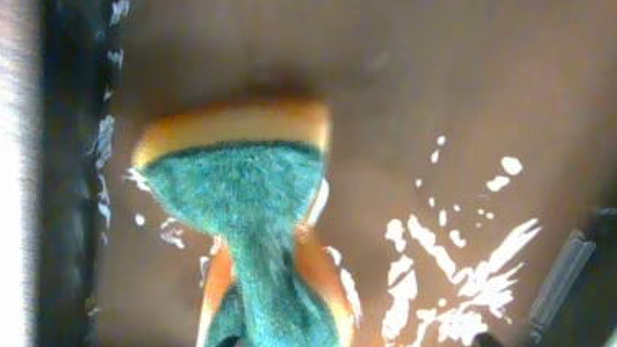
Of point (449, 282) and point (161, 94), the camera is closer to point (161, 94).
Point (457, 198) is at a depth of 7.3 inches.
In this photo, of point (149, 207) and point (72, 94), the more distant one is point (149, 207).
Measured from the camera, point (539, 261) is 7.8 inches away.
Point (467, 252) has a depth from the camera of 7.8 inches.
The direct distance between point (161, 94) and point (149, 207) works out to 1.7 inches.
